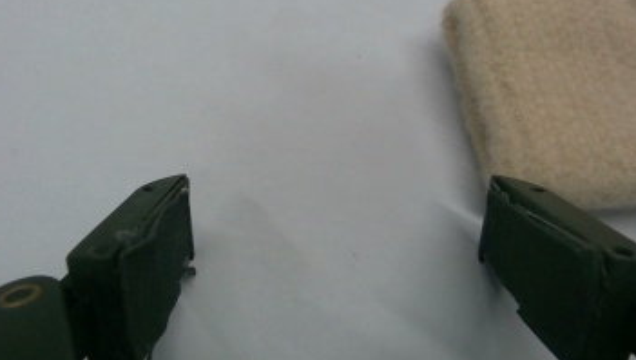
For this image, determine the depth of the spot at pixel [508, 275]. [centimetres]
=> 8.2 cm
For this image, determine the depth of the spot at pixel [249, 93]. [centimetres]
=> 13.2 cm
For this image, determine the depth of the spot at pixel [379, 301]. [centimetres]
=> 10.2 cm
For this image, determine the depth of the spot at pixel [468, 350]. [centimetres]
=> 9.9 cm
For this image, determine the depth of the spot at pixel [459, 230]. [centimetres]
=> 11.2 cm
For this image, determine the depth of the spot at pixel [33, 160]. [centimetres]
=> 11.8 cm
